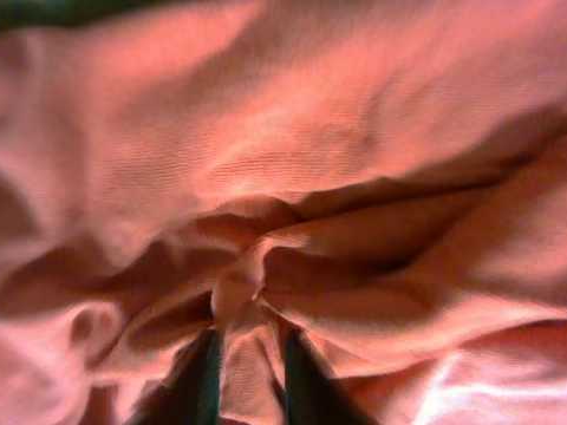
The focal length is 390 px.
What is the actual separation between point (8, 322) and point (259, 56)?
0.091m

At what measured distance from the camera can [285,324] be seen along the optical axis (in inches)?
4.06

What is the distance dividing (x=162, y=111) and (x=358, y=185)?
0.165ft

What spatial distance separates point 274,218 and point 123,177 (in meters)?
0.039

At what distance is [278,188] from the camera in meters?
0.096

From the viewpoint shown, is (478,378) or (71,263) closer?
(71,263)

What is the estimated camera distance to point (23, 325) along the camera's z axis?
0.307 ft

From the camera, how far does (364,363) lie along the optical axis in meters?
0.108

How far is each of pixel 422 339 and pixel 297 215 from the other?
0.147 ft

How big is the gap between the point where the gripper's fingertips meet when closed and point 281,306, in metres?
0.013

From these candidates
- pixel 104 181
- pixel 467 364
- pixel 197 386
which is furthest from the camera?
pixel 467 364

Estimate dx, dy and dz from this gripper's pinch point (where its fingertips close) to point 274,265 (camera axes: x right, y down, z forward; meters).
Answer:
(0.006, -0.020, 0.007)

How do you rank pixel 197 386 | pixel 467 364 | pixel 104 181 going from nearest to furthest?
pixel 197 386, pixel 104 181, pixel 467 364

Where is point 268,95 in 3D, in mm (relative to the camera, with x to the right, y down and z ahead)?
(-3, -26, 85)

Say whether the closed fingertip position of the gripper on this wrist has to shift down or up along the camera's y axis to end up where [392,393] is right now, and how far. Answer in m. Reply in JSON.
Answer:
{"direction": "down", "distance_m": 0.021}

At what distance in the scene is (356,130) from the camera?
0.301 feet

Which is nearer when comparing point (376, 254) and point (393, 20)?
point (393, 20)

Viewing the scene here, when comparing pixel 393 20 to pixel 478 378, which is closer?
pixel 393 20

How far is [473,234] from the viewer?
0.097 m

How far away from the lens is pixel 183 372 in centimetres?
7.0

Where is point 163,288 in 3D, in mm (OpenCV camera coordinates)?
(-33, 21, 102)

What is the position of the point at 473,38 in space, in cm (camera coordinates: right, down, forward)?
(4.1, -3.8, 8.6)

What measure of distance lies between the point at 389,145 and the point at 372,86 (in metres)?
0.014

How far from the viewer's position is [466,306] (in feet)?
0.317

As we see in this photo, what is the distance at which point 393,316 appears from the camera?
9.9 cm

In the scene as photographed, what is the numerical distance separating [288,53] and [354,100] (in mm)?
19

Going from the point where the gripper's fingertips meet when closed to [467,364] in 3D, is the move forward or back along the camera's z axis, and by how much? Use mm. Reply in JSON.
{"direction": "forward", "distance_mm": 19}
